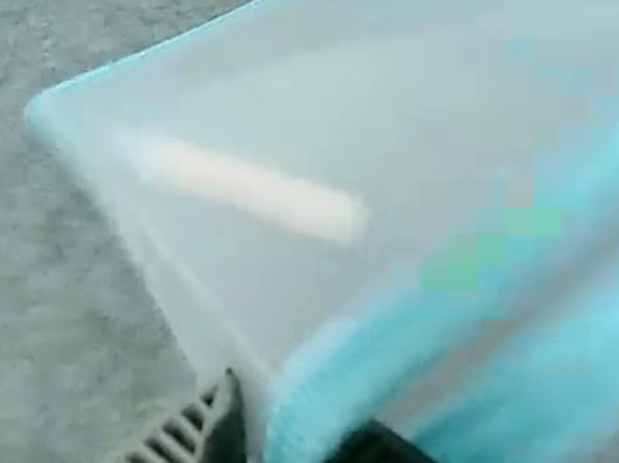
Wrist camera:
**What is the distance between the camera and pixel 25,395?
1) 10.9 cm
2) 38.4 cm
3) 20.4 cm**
3) 20.4 cm

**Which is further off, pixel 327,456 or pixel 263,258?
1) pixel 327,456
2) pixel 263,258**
2) pixel 263,258

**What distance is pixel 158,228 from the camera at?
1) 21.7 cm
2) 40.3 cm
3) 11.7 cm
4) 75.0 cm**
1) 21.7 cm

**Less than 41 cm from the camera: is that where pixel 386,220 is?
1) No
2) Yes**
2) Yes

